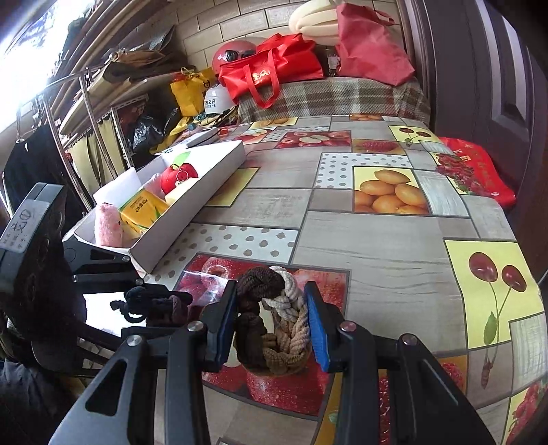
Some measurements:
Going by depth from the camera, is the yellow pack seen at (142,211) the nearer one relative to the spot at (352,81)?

Yes

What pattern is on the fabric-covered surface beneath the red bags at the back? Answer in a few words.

A plaid, checked pattern

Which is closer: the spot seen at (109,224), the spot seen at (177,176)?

The spot seen at (109,224)

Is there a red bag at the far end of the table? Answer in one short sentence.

Yes, there is a red bag at the far end.

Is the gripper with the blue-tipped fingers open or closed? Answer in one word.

Open

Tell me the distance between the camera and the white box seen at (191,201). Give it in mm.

Roughly 271 mm

